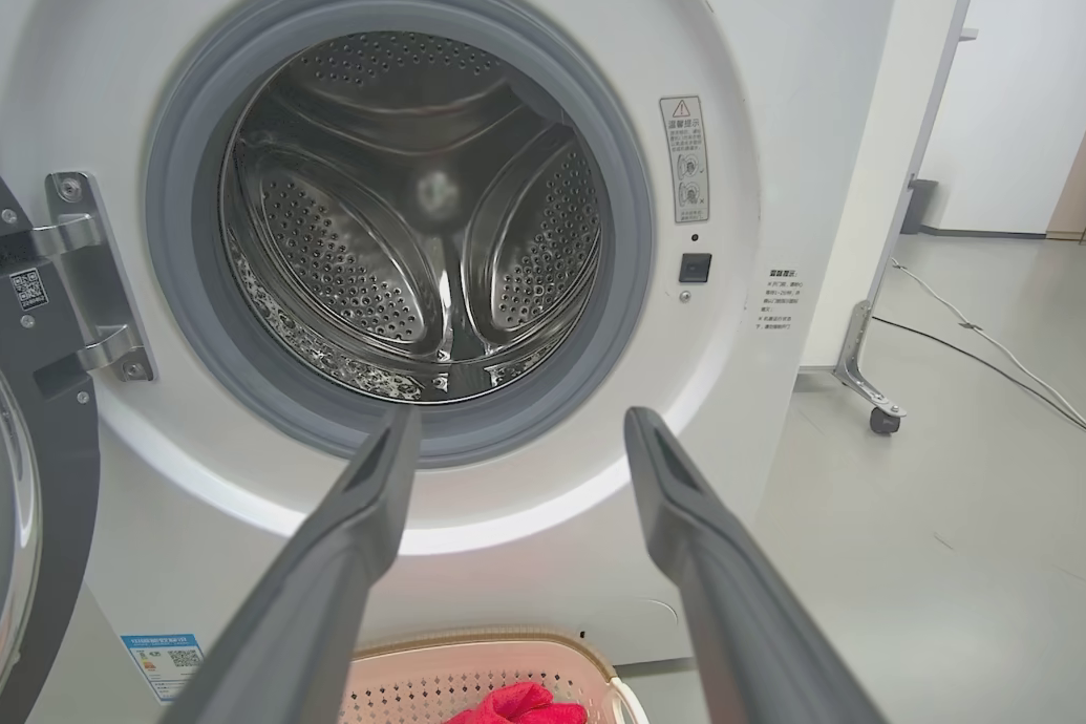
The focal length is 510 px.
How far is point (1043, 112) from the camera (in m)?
2.461
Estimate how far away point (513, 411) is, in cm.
37.2
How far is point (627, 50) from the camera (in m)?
0.265
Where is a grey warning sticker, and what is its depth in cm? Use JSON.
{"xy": [682, 111], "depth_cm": 28.0}
